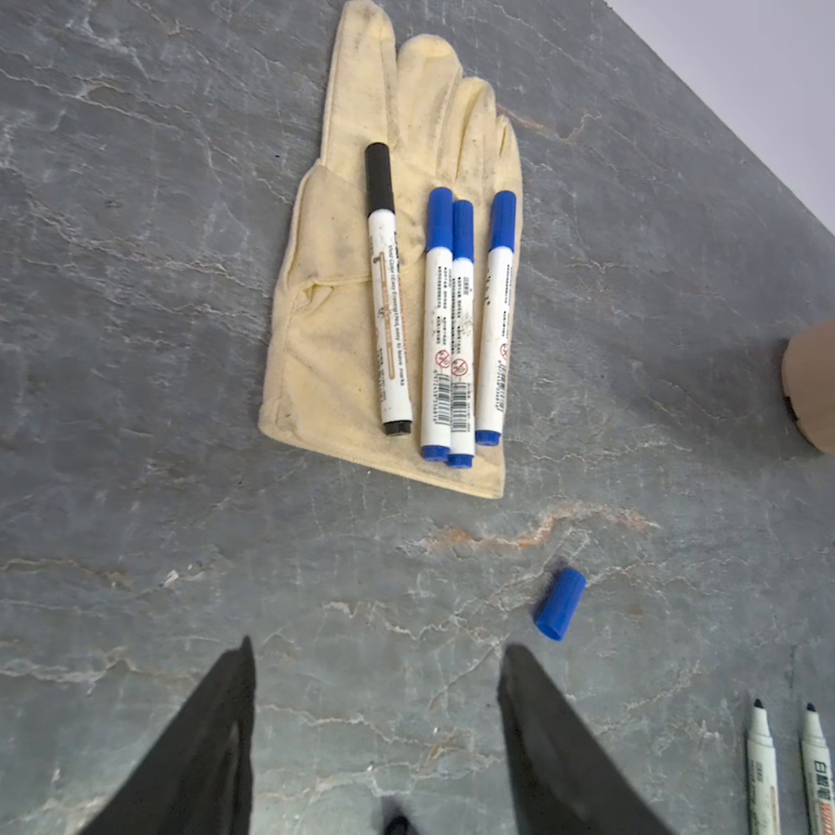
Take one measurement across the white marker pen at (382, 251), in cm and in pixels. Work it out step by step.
Physical span: about 13.7 cm
Edge pixels: (374, 143), (398, 434)
Apparent span = sqrt((398 - 374)^2 + (434 - 143)^2) = 292 px
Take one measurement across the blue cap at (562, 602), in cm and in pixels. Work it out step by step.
Physical span: about 3.7 cm
Edge pixels: (546, 636), (578, 571)
Apparent span = sqrt((578 - 546)^2 + (636 - 571)^2) = 72 px
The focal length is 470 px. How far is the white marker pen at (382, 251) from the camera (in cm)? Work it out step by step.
Distance from the camera = focal length * physical span / apparent span = 470 * 13.7 / 292 = 22.1 cm
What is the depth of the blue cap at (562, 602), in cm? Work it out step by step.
Distance from the camera = focal length * physical span / apparent span = 470 * 3.7 / 72 = 24.2 cm
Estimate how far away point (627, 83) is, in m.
0.40
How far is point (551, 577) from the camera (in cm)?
25.8
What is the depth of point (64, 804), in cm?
15.3
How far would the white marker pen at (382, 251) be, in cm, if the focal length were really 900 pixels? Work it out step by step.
Distance from the camera = focal length * physical span / apparent span = 900 * 13.7 / 292 = 42.2 cm
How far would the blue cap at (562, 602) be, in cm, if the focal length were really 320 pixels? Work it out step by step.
Distance from the camera = focal length * physical span / apparent span = 320 * 3.7 / 72 = 16.4 cm
